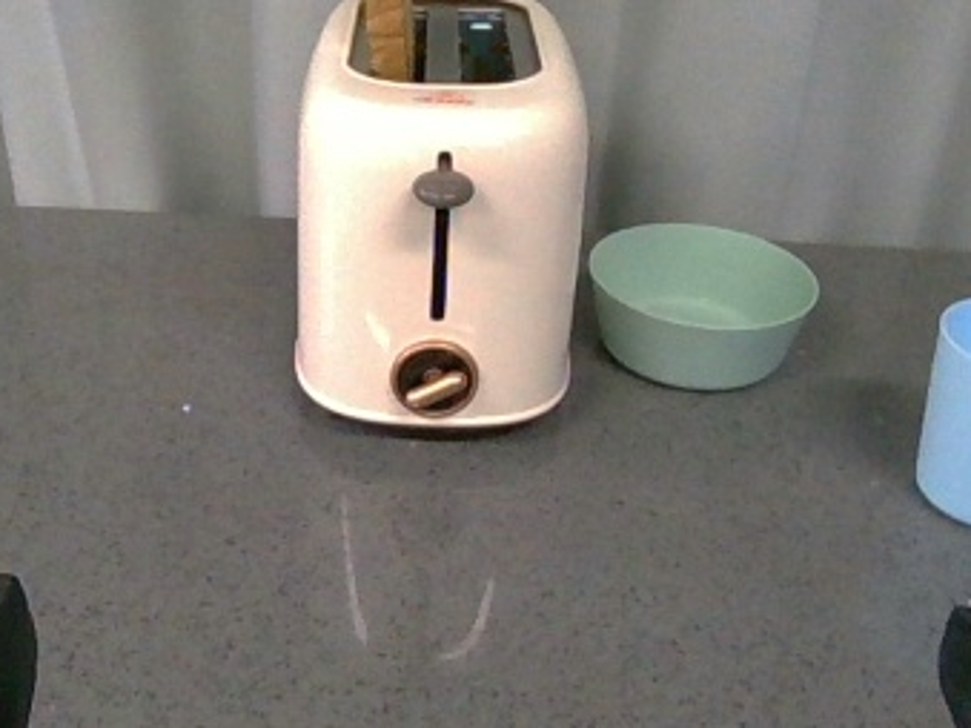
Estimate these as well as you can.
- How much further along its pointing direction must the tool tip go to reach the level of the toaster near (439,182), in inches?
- Roughly 14.2 inches.
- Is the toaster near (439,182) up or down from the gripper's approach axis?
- Down.
